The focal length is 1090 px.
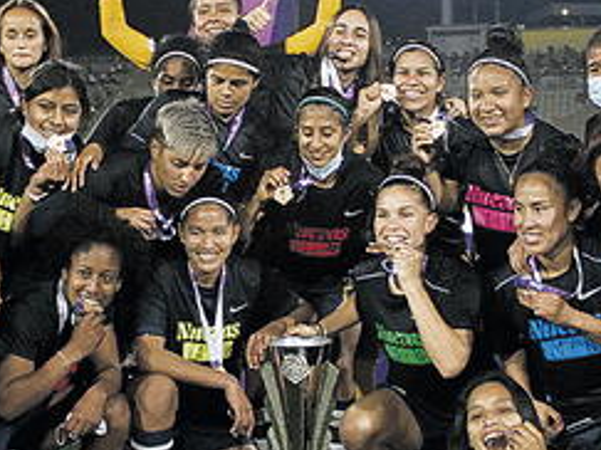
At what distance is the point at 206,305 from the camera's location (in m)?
4.68

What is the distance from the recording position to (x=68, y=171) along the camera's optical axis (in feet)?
14.7

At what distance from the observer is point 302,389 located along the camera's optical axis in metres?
4.44

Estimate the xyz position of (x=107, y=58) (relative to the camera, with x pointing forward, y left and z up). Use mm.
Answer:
(38778, 6883, 5932)

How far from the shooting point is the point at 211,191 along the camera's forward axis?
4.93 m

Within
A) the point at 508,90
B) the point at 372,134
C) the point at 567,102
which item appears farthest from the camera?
the point at 567,102

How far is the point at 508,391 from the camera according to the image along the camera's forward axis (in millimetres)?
3253

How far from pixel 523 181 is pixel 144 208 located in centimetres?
169

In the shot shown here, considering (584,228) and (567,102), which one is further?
(567,102)

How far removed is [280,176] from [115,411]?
48.1 inches

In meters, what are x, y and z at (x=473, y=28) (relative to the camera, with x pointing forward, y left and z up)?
(34.92, -5.42, 6.17)

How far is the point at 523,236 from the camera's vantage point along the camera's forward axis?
3996 mm

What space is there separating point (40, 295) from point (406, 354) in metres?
1.56

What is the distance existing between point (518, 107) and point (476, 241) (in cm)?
60

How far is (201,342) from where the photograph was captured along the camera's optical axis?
15.3 feet

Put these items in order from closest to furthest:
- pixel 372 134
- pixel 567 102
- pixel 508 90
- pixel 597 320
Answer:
pixel 597 320 < pixel 508 90 < pixel 372 134 < pixel 567 102

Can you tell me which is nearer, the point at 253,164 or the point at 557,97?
the point at 253,164

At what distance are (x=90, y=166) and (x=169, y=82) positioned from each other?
0.91 m

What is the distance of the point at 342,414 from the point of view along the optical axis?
4976 mm

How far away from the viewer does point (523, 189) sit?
156 inches

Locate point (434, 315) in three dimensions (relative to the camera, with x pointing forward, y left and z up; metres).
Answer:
(4.14, -0.50, -0.34)

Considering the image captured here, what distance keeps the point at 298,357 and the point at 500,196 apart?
112cm
